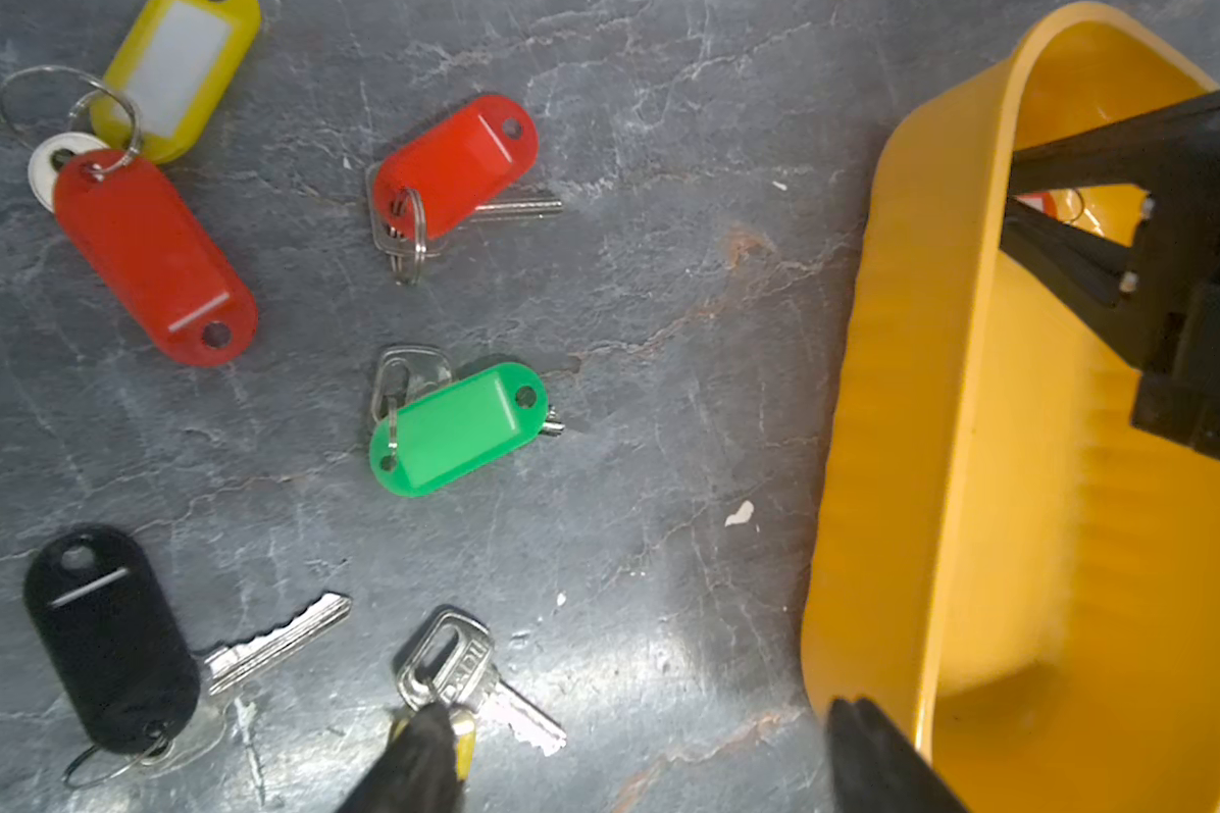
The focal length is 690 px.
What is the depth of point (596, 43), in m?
0.206
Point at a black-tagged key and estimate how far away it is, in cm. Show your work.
Position in the image: (130, 673)
Edge pixels: (62, 536), (164, 743)
Apparent size = sqrt((164 - 62)**2 + (743 - 536)**2) = 231 px
Real size ~ 4.9 cm
Distance = focal length * real size / apparent size = 690 * 4.9 / 231 = 14.6 cm
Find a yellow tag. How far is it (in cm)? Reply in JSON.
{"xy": [176, 61], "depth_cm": 15.4}
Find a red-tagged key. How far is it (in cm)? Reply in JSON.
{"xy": [130, 222], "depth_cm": 14.8}
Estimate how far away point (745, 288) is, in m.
0.228
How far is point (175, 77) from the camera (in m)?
0.153
